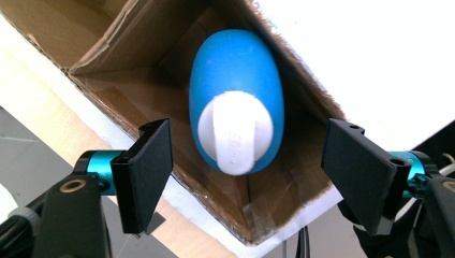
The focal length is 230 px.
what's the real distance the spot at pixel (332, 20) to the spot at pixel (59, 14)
approximately 26 centimetres
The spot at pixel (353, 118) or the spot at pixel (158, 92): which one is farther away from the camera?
the spot at pixel (353, 118)
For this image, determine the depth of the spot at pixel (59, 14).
approximately 17 centimetres
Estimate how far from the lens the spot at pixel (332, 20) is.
approximately 26 centimetres
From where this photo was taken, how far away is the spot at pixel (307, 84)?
approximately 13 centimetres
